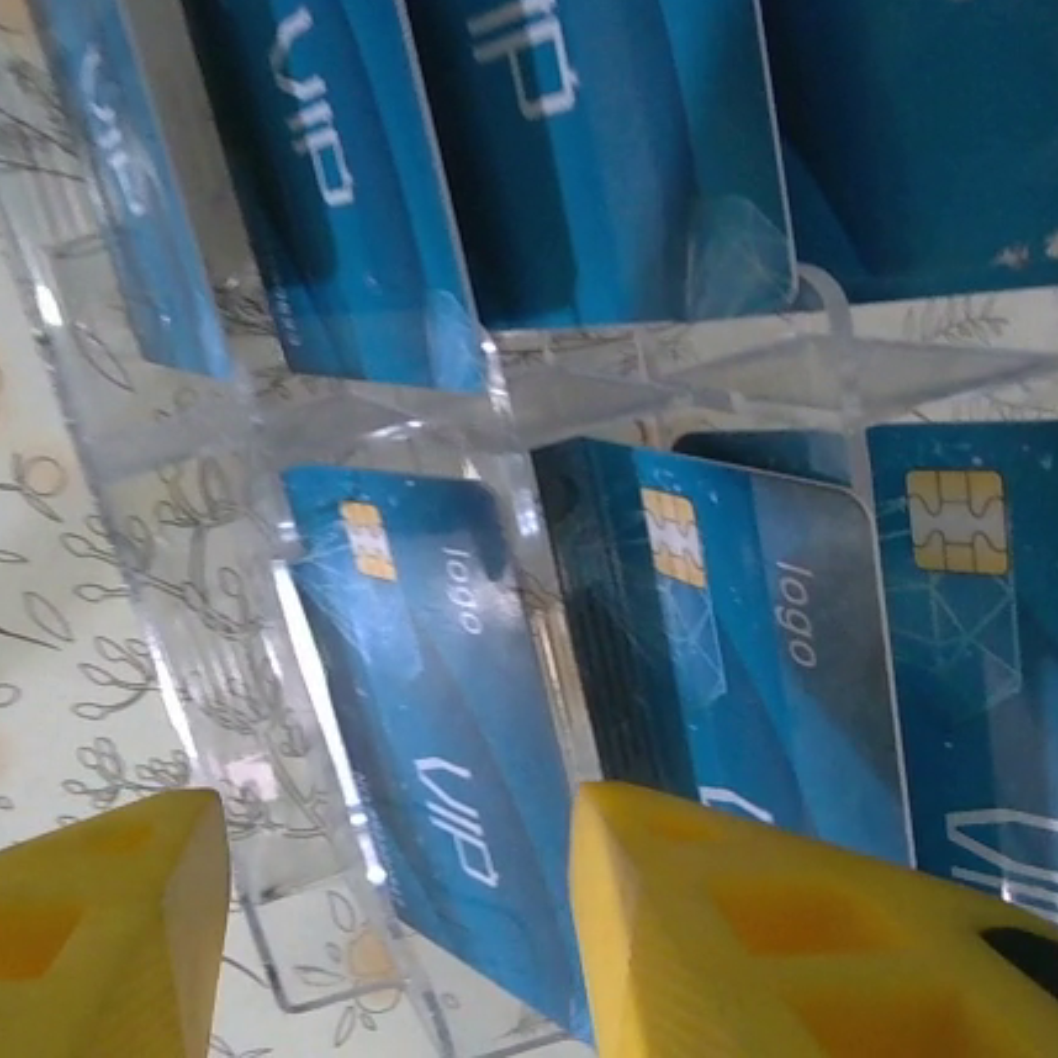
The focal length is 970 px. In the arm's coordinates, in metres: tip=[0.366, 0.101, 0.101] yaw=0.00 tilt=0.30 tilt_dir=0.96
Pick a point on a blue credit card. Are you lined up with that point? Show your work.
Blue credit card: at (408, 565)
Where the gripper would land: (340, 650)
Gap right in the image ≈ 0.007 m
Gap up in the image ≈ 0.016 m
Image right, in the arm's axes = (cos(yaw), sin(yaw)) = (cos(0.00), sin(0.00)) = (1.000, 0.000)
Image up, in the arm's axes = (-sin(yaw), cos(yaw)) = (0.000, 1.000)
Move = gap right · image right + gap up · image up = 0.007 · (1.000, 0.000) + 0.016 · (0.000, 1.000) = (0.007, 0.016) m
Target = tip + move = (0.366, 0.101) + (0.007, 0.016) = (0.373, 0.117) m
Length of the move = √(0.007² + 0.016²) = 0.017 m
Lined up (within 0.02 m)? 0.017 < 0.02, so yes
